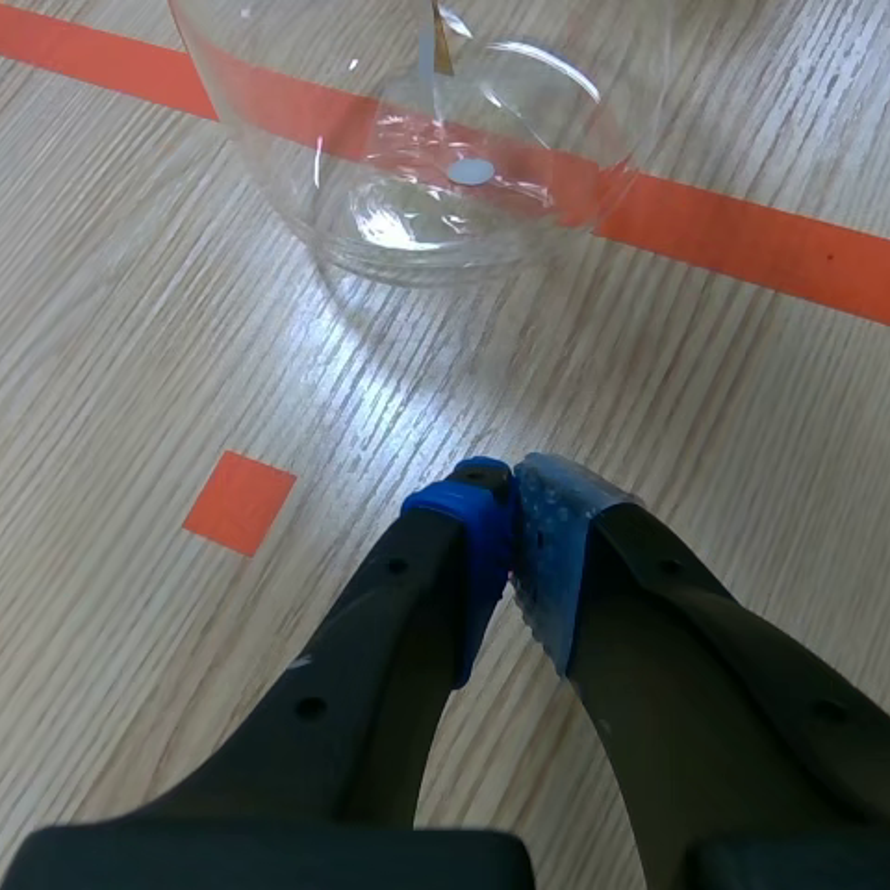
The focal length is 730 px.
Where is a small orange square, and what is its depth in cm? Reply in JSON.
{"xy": [240, 501], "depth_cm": 15.9}
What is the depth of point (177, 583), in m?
0.155
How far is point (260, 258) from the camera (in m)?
0.182
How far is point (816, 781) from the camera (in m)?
0.058
